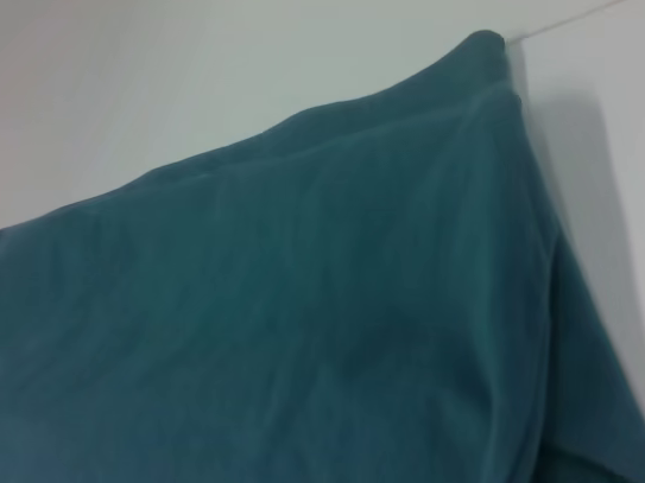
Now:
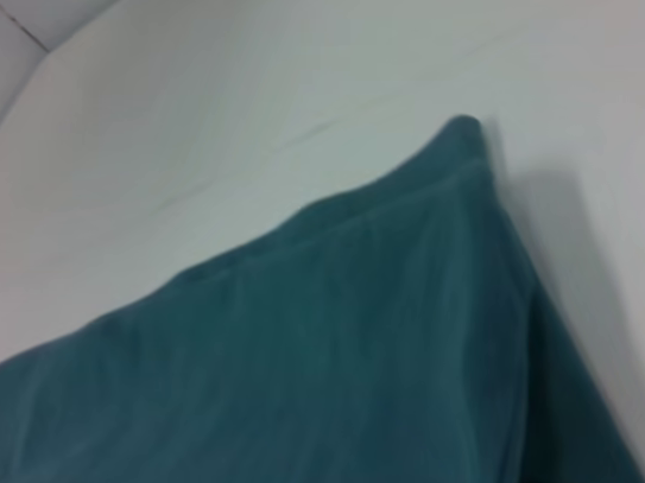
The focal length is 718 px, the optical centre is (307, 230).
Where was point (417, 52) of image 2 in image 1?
[359, 65]
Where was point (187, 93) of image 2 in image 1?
[78, 76]
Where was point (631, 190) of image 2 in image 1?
[640, 289]
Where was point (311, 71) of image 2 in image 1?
[231, 71]
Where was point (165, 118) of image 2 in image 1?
[52, 105]
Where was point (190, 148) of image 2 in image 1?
[83, 150]
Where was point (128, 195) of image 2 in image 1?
[7, 201]
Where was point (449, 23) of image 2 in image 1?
[397, 33]
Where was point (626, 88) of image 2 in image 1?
[623, 150]
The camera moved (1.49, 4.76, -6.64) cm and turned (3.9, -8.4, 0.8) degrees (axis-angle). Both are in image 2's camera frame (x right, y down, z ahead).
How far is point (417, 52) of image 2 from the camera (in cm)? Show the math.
Match in image 1: (359, 65)
Lens distortion: small
Without the rotation = (359, 65) rotated by (-3.9, 8.4, -0.8) degrees = (463, 111)
Parallax in y = 111 - 52 = 59 px
Pixels from centre = 111 - 230 = -119 px
Depth = (focal length * move down - pixels from centre * move ahead) / parallax = (718 * 4.76 - (-119) * (-6.64)) / 59 = (3417.68 - 790.16) / 59 = 2627.52 / 59 = 44.5 cm
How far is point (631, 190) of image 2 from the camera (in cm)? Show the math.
Match in image 1: (640, 289)
Lens distortion: small
Without the rotation = (640, 289) rotated by (-3.9, 8.4, -0.8) degrees = (783, 340)
Parallax in x = 783 - 631 = 152 px
Pixels from centre = 783 - 307 = 476 px
Depth = (focal length * move right - pixels from centre * move ahead) / parallax = (718 * 1.49 - 476 * (-6.64)) / 152 = (1069.82 - (-3160.64)) / 152 = 4230.46 / 152 = 27.8 cm
